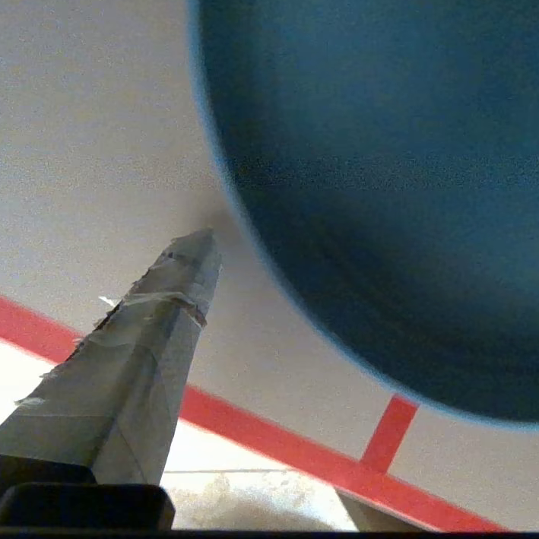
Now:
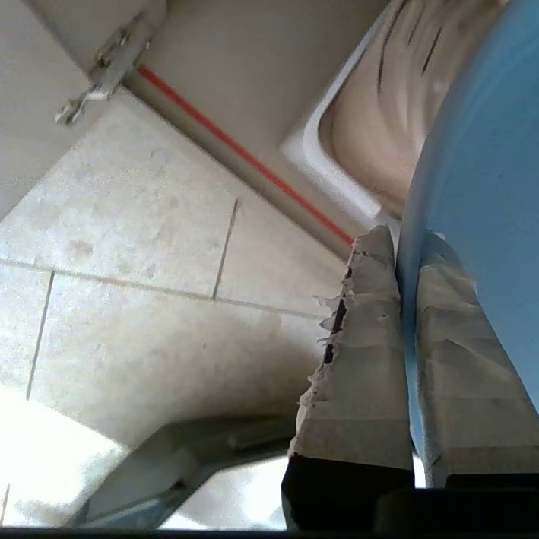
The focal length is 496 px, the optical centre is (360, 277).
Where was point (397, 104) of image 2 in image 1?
hidden
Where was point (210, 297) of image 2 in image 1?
hidden
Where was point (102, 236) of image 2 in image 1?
hidden
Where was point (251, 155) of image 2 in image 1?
hidden
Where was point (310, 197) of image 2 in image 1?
hidden
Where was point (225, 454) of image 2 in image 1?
out of view
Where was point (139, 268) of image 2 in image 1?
hidden
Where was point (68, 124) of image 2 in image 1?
out of view
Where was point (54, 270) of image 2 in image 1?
out of view
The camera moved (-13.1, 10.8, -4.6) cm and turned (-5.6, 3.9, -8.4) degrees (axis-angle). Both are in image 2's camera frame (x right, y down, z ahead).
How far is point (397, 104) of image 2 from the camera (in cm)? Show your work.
In image 1: hidden, so can't triangulate
Depth by eye: about 28.4 cm
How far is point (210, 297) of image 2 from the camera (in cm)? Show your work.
In image 1: hidden, so can't triangulate
Depth by eye: about 62.9 cm
